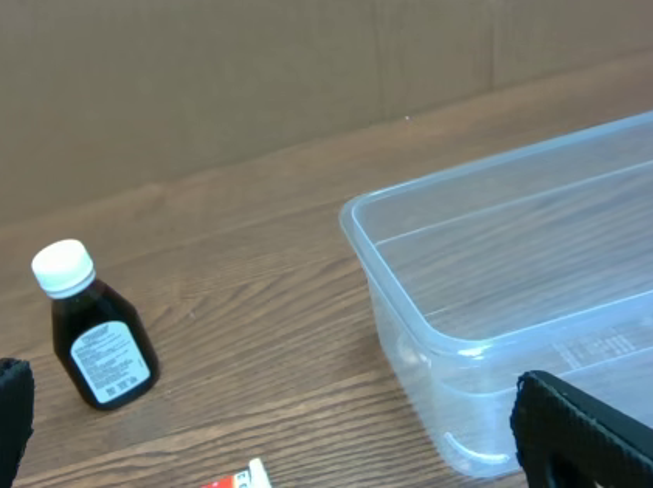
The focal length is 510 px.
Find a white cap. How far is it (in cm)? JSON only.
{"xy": [61, 262], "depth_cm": 27.6}
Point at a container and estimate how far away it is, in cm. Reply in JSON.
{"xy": [565, 257], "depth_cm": 34.8}
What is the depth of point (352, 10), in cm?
55.9
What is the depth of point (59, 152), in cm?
57.6
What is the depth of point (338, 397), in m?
0.293
